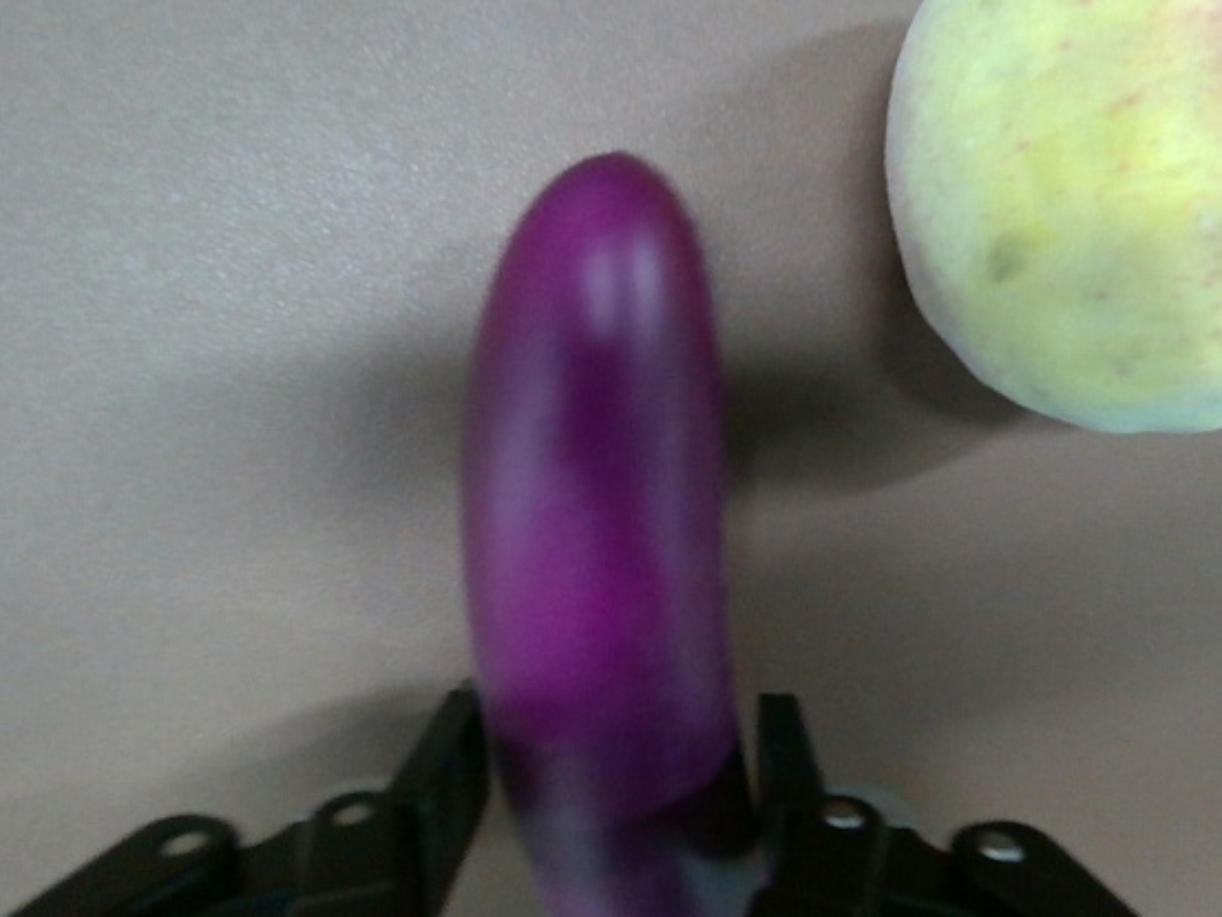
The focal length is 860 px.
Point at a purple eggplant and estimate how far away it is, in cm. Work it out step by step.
Pixel: (595, 591)
Opposite edges: (467, 557), (718, 540)
Size in the image = sqrt((718 - 467)**2 + (557 - 540)**2) = 252 px
Real size ~ 3.7 cm
Depth = focal length * real size / size in the image = 860 * 3.7 / 252 = 12.6 cm
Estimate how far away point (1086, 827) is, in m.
0.181
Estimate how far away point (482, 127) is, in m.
0.142
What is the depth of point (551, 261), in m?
0.115
